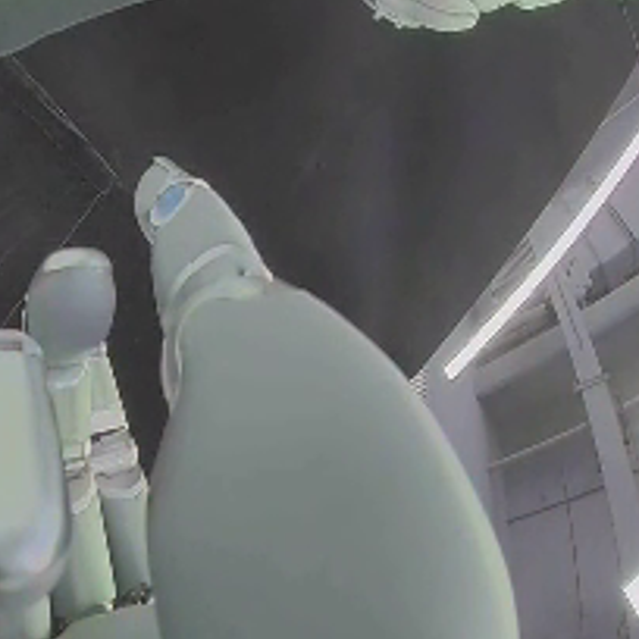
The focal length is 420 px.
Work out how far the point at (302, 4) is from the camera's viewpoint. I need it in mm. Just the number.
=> 857
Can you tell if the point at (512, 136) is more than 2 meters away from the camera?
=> Nope.
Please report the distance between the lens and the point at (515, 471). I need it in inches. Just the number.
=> 109.7
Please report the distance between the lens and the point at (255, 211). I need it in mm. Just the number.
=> 1060
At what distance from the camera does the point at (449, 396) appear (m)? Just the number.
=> 2.453
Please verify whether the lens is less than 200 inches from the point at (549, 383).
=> Yep.
